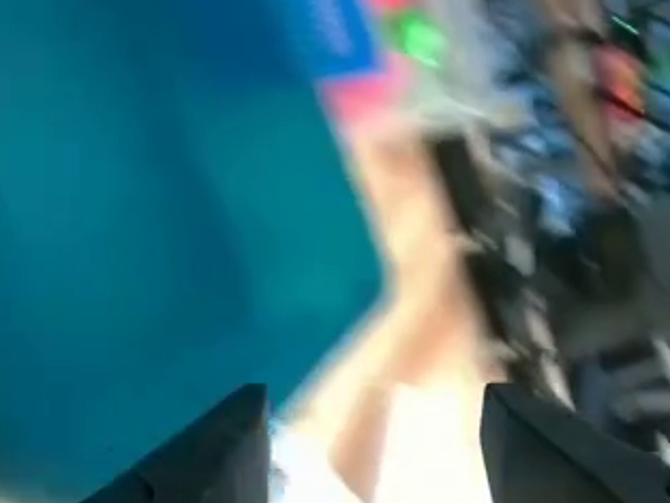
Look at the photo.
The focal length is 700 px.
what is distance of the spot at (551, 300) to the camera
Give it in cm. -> around 62.9 centimetres
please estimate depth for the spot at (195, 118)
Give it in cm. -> around 32.5 centimetres
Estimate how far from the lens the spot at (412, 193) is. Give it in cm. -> around 54.4 centimetres
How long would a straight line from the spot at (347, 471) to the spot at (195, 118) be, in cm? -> around 19.7 centimetres
